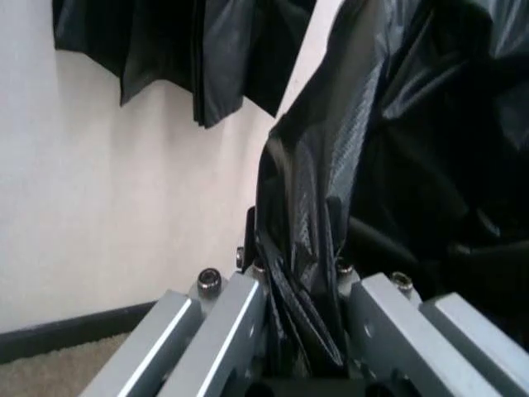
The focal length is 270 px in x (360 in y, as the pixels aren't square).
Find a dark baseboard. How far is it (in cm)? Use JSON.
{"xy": [28, 342], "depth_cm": 42.7}
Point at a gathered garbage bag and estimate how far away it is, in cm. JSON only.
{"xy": [226, 50], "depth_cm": 32.4}
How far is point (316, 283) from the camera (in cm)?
8.5
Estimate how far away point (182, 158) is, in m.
0.429
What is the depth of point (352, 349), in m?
0.089
